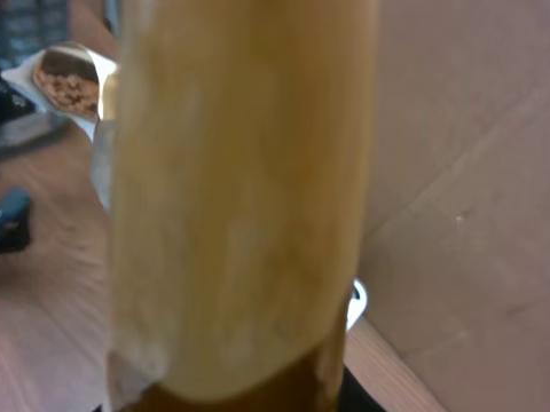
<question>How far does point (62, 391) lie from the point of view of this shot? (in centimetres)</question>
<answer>6.2</answer>
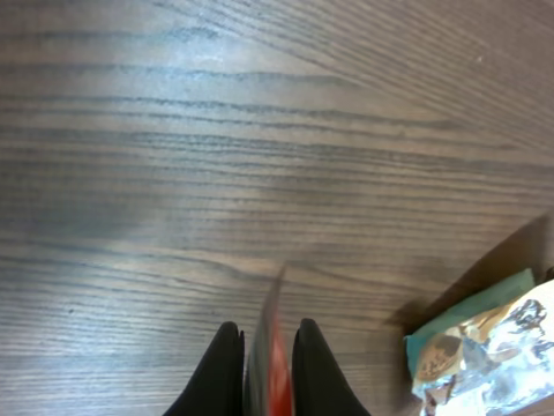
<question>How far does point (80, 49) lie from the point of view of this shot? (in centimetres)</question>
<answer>16.5</answer>
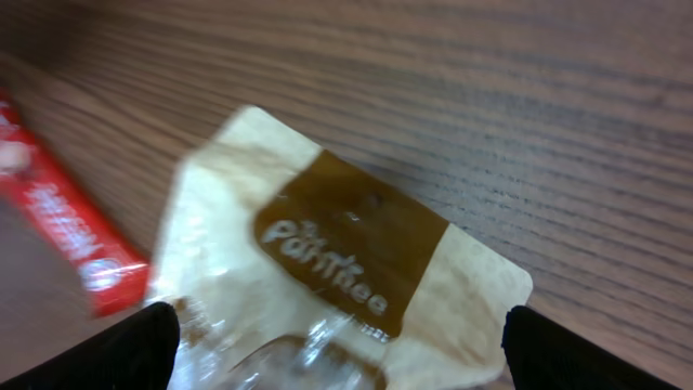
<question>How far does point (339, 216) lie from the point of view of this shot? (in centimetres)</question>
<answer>15.0</answer>
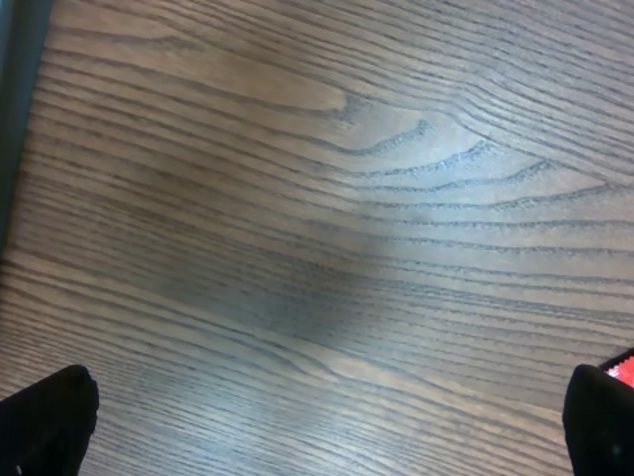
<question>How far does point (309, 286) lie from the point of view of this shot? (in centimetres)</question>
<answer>21.5</answer>
